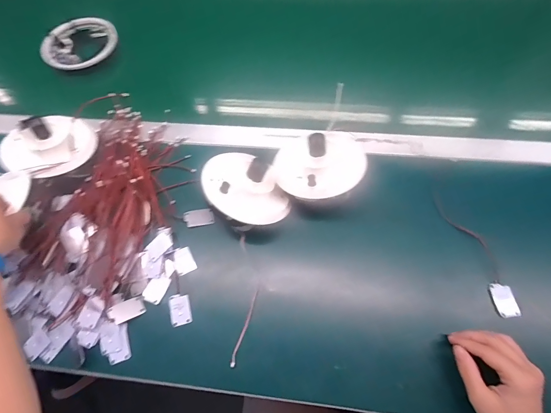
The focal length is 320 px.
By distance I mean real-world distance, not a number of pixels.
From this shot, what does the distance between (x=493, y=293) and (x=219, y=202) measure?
14.25 inches

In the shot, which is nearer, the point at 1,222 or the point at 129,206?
the point at 1,222

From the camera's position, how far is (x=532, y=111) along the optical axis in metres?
1.410

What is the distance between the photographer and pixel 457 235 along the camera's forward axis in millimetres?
438

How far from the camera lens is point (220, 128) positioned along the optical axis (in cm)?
54.1

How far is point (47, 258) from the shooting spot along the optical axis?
43.1 centimetres

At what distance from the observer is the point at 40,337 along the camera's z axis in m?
0.405

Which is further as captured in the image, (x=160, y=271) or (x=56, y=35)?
(x=56, y=35)

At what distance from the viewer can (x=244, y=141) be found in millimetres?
517

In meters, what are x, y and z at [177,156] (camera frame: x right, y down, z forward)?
(-0.157, -0.080, 0.518)

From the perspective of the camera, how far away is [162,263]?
44.2 cm

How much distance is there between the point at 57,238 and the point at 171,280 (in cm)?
17.6

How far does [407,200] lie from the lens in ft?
1.541

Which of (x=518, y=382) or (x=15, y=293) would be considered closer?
(x=518, y=382)

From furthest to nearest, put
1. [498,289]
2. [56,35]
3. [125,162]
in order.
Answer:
1. [56,35]
2. [125,162]
3. [498,289]

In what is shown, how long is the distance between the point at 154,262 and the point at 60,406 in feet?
2.228

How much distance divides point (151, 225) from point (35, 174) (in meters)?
0.164

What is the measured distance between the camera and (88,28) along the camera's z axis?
0.649 meters

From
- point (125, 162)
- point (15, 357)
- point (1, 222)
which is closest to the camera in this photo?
point (15, 357)

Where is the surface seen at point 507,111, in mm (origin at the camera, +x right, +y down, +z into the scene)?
(1012, -414, 1398)

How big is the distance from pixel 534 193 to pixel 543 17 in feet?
2.622

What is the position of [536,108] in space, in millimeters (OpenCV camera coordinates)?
(1145, -430, 1408)

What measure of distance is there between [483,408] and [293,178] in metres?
0.330
